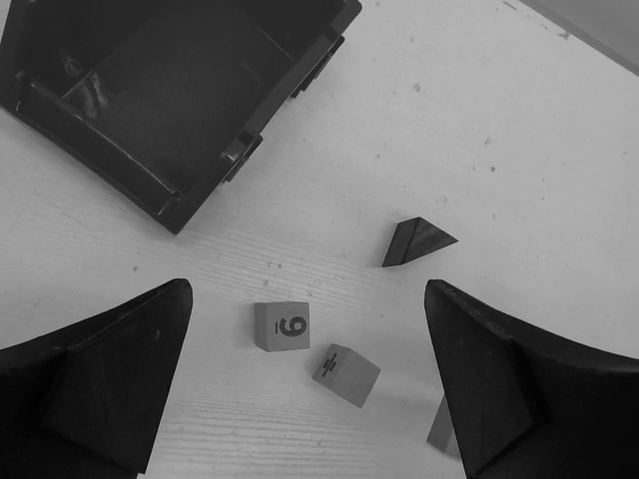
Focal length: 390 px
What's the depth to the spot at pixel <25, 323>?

Its depth is about 0.22m.

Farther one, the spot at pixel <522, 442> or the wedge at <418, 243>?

The wedge at <418, 243> is farther.

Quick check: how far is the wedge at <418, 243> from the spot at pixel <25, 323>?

Close to 0.26m.

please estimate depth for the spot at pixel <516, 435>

Maybe 0.08m.

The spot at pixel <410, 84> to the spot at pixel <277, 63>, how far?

~0.13m

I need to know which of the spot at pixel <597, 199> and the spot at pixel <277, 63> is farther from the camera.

The spot at pixel <597, 199>.

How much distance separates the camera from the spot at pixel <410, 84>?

Roughly 0.35m.

